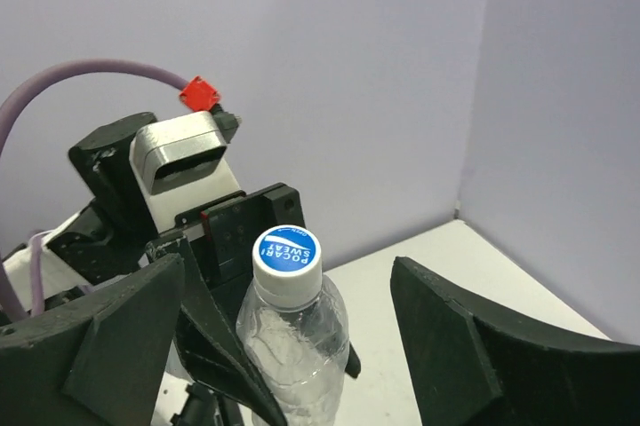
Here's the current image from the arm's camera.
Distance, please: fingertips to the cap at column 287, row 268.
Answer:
Approx. 11 millimeters.
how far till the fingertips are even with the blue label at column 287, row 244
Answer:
Approx. 15 millimeters.
